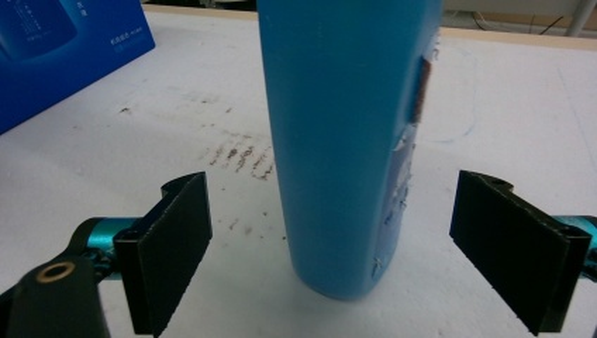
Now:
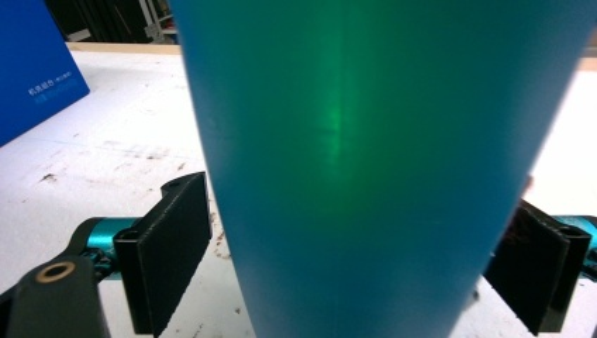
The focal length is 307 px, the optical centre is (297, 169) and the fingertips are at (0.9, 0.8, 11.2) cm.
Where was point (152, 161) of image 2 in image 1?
[205, 104]
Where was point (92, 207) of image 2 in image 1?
[158, 135]
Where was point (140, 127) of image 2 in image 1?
[196, 77]
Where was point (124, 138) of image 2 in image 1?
[183, 85]
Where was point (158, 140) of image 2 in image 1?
[210, 88]
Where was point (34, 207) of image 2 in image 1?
[116, 130]
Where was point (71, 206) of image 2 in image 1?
[142, 132]
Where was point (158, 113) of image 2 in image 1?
[211, 67]
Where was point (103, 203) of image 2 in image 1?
[166, 133]
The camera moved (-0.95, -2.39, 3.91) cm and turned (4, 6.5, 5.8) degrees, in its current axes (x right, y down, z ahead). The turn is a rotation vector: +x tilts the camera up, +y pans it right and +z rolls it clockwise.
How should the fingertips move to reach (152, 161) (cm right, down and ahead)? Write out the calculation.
Match in image 1: (205, 104)
Lens distortion: small
With the camera's turn undone = (205, 104) rotated by (-4, -6.5, -5.8) degrees = (162, 135)
Parallax in y = 135 - 161 = -26 px
Pixels from centre = 135 - 169 = -34 px
Depth = (focal length * move down - pixels from centre * move ahead) / parallax = (307 * (-2.39) - (-34) * 3.91) / (-26) = (-733.73 - (-132.94)) / (-26) = -600.79 / (-26) = 23.1 cm
Right of the camera = (x - centre x) * depth / focal length = (152 - 297) * 23.1 / 307 = -10.9 cm
Down from the camera = (y - centre y) * depth / focal length = (161 - 169) * 23.1 / 307 = -0.6 cm
Offset = (right, down, depth) - fingertips = (-10.9, -0.6, 23.1) - (0.9, 0.8, 11.2) = (-11.8, -1.4, 11.9) cm
If I closed now, would that point be between the fingertips? no
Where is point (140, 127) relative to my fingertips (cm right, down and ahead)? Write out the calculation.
Match in image 1: (196, 77)
Lens distortion: small
With the camera's turn undone = (196, 77) rotated by (-4, -6.5, -5.8) degrees = (150, 109)
Parallax in y = 109 - 127 = -18 px
Pixels from centre = 109 - 169 = -60 px
Depth = (focal length * move down - pixels from centre * move ahead) / parallax = (307 * (-2.39) - (-60) * 3.91) / (-18) = (-733.73 - (-234.6)) / (-18) = -499.13 / (-18) = 27.7 cm
Right of the camera = (x - centre x) * depth / focal length = (140 - 297) * 27.7 / 307 = -14.2 cm
Down from the camera = (y - centre y) * depth / focal length = (127 - 169) * 27.7 / 307 = -3.8 cm
Offset = (right, down, depth) - fingertips = (-14.2, -3.8, 27.7) - (0.9, 0.8, 11.2) = (-15.1, -4.6, 16.5) cm
If I closed now, would that point be between the fingertips? no
